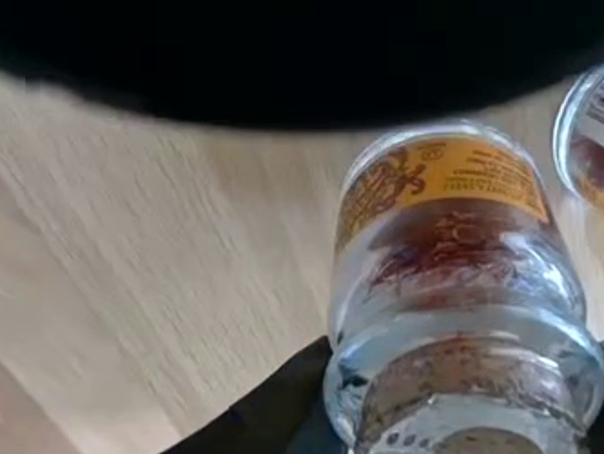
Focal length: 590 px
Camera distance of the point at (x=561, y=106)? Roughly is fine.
14 cm.
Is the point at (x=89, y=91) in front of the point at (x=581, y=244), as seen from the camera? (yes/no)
Yes.
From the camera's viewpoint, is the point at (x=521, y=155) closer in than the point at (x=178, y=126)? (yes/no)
Yes.
